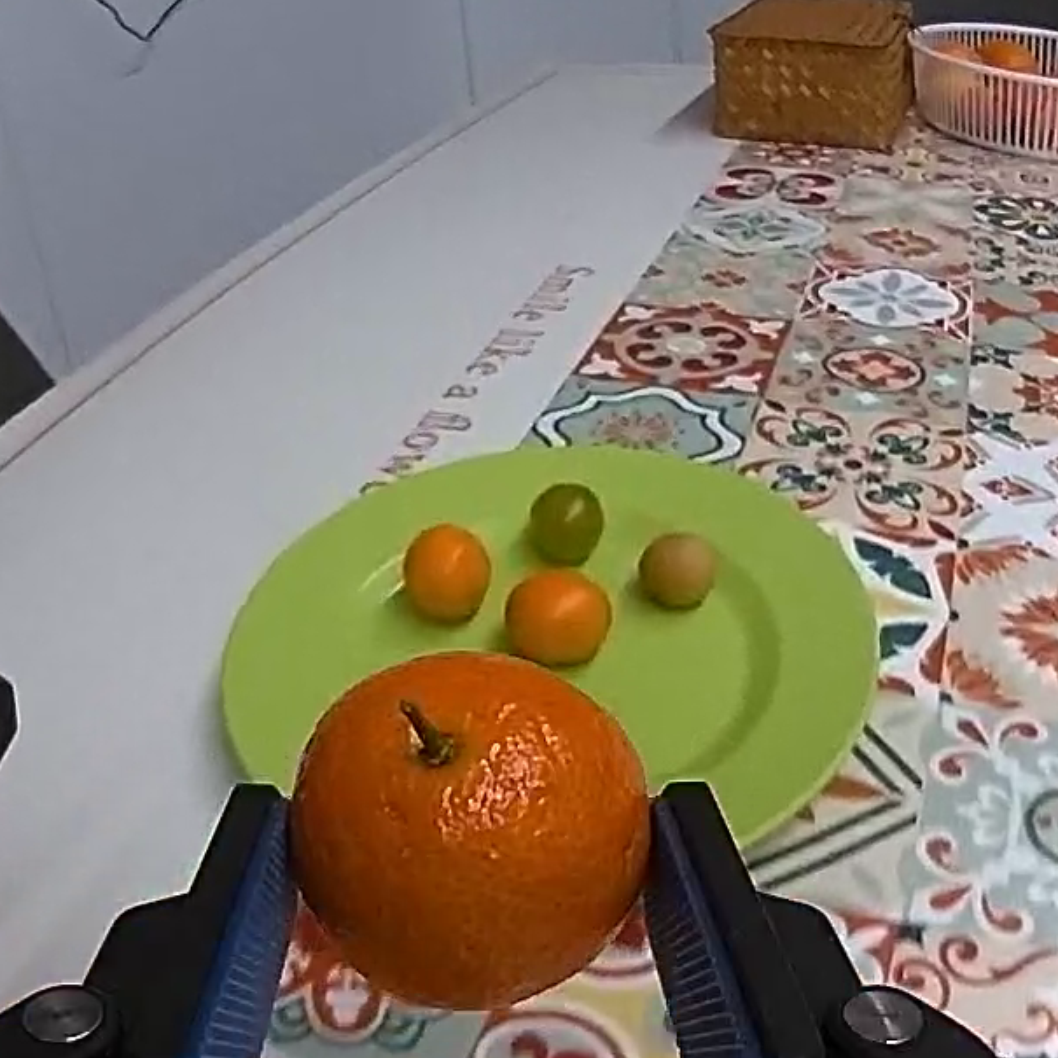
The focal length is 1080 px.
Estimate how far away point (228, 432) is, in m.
0.534
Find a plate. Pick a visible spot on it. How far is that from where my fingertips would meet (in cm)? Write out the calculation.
Where the fingertips would meet: pixel (477, 820), depth: about 12.9 cm
Plate: pixel (770, 702), depth: about 32.6 cm
Ahead = object depth - fingertip depth = 32.6 - 12.9 = 19.7 cm
Right of the fingertips: about 9.3 cm
Down from the fingertips: about 1.9 cm
Distance = sqrt(ahead^2 + right^2 + down^2) = sqrt(19.7^2 + 9.3^2 + 1.9^2) = 21.9 cm
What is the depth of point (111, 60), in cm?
117.6
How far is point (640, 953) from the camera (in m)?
0.273
